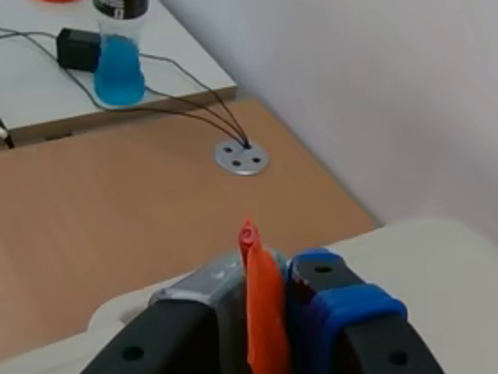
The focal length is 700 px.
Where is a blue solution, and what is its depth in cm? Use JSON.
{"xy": [120, 82], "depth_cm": 96.0}
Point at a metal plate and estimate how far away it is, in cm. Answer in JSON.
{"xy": [239, 159], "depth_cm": 96.3}
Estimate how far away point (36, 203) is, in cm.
82.4
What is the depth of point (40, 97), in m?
0.933
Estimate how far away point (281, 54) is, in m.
1.000
